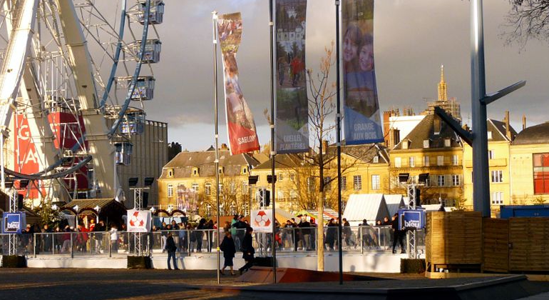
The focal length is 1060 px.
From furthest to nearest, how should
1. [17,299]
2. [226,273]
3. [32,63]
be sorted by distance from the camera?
[32,63] → [226,273] → [17,299]

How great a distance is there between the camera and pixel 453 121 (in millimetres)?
31633

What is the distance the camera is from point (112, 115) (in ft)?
218

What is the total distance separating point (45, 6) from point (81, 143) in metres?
12.5

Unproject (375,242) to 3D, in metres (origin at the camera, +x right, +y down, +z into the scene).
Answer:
(3.75, 3.44, 39.49)

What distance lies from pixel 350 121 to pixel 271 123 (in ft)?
13.7

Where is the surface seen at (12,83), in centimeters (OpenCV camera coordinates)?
(-1365, -347, 5460)

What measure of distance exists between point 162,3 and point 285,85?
3790cm

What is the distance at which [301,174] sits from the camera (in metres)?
79.0

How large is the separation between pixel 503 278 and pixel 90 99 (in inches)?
1624

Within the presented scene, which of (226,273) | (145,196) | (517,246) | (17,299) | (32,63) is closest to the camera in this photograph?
(17,299)

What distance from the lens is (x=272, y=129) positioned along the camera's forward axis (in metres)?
28.6

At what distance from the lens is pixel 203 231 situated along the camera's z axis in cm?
4190

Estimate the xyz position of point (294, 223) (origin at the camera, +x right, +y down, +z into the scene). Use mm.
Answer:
(825, 3084, 44653)

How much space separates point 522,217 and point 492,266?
1.71 m

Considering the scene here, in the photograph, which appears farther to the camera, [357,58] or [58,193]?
[58,193]

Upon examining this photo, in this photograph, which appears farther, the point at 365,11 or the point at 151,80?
the point at 151,80

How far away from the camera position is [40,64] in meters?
61.4

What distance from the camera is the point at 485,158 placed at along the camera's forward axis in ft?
104

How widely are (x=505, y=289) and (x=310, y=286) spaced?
4.39m

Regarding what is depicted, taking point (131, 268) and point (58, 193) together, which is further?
point (58, 193)

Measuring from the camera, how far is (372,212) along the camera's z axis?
5490 cm

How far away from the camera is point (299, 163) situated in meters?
62.0
